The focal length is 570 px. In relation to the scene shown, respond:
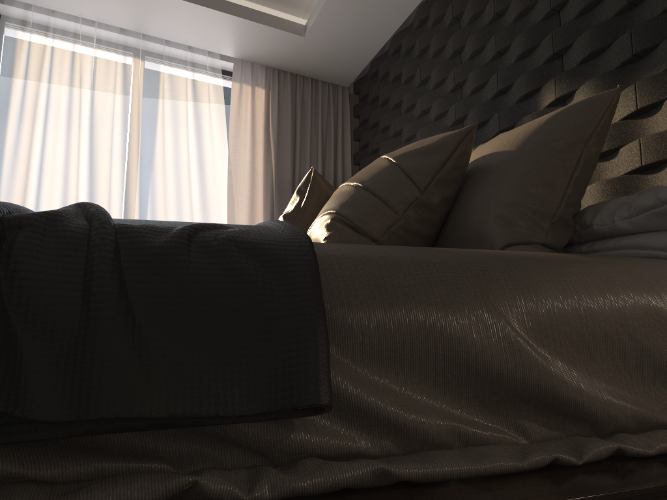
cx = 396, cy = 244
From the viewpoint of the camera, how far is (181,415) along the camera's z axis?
1.95ft

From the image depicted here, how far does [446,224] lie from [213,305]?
1032mm

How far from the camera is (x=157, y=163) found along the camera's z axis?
3843mm

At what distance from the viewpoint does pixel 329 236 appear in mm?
1499

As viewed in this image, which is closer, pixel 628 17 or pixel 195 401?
pixel 195 401

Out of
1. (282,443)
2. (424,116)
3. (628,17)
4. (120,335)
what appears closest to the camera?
(120,335)

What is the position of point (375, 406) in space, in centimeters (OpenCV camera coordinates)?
(-3, 20, 71)

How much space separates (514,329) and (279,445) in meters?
0.37

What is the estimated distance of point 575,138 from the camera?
1.49 meters

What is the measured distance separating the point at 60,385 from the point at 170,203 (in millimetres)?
3574

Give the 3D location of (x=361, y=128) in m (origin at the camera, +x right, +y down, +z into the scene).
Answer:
(-0.27, -0.91, 4.50)

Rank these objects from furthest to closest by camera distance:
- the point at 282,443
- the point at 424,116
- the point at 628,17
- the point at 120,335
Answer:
the point at 424,116, the point at 628,17, the point at 282,443, the point at 120,335

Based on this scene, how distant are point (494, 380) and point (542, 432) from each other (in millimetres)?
114

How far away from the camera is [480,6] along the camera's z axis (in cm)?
293

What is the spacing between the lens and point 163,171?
3.87 metres

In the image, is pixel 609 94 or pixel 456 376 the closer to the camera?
pixel 456 376

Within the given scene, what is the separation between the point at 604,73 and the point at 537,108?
43 centimetres

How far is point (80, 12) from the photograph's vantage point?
11.9 feet

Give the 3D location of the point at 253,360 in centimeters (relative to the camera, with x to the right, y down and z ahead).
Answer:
(-16, 13, 66)

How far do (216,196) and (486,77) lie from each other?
2.15 meters

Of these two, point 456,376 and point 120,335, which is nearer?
point 120,335

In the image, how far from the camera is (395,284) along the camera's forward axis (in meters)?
0.80

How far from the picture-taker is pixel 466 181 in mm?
1617
